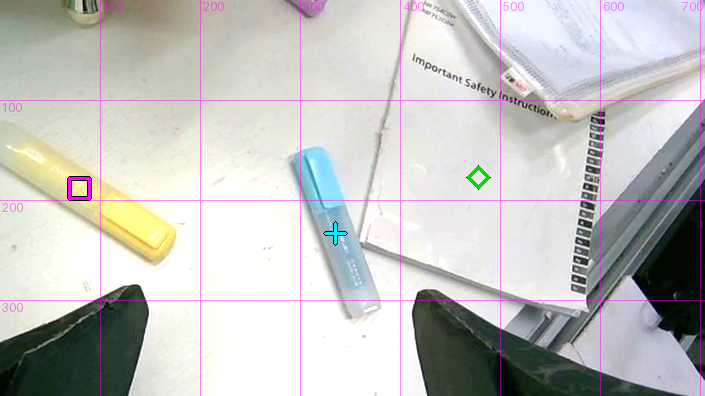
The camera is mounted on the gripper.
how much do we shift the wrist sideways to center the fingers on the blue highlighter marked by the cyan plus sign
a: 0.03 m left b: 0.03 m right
b
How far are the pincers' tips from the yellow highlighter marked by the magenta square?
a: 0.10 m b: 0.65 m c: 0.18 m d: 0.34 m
c
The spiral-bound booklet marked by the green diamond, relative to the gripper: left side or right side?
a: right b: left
a
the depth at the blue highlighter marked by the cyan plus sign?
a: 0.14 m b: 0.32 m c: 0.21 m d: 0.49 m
b
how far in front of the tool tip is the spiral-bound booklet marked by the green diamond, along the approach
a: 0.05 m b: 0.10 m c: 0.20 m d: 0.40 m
c
